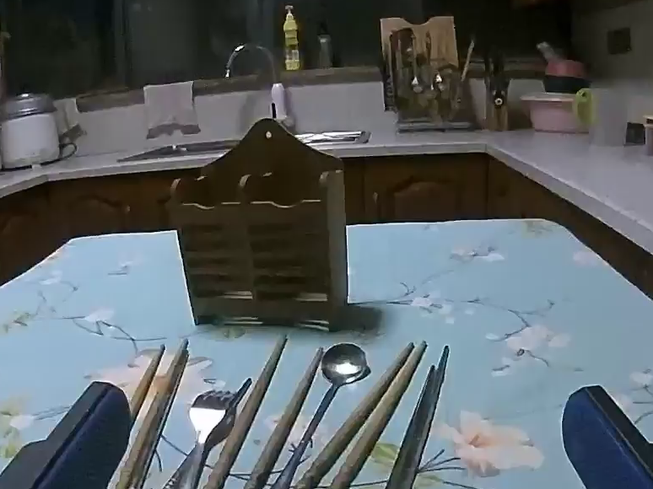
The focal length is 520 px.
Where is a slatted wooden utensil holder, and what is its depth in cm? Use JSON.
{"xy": [259, 223], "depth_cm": 44.2}
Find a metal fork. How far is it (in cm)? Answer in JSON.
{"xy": [207, 414], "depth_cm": 33.1}
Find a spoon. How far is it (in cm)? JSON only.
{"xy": [343, 364], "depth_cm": 39.0}
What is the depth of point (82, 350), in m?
0.42
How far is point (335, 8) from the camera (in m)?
2.01
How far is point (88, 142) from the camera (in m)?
2.07
